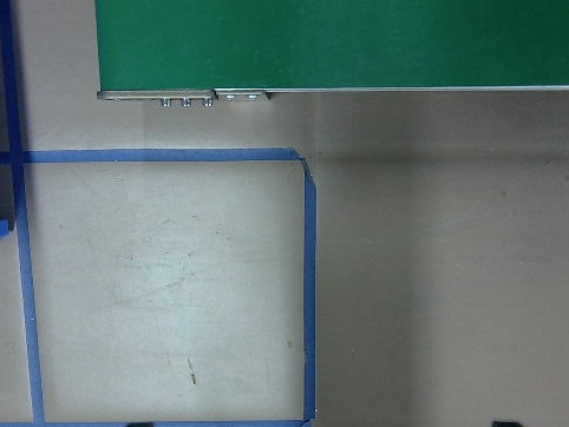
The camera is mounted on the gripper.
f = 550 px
Roughly how far is pixel x=319, y=78 from pixel x=484, y=150 in the actual scene? Round it. The distance is about 17 centimeters.
Between pixel x=183, y=268 and pixel x=307, y=309, how far is it? Round it. About 11 centimeters, straight-line.
Let me know the depth of pixel x=138, y=132. Round it. 45 centimeters, roughly.
what is distance of pixel x=183, y=268 to the camera
Round it. Around 46 centimeters.
I'm wondering how far pixel x=279, y=394 is from pixel x=490, y=398. Round it. About 19 centimeters apart.
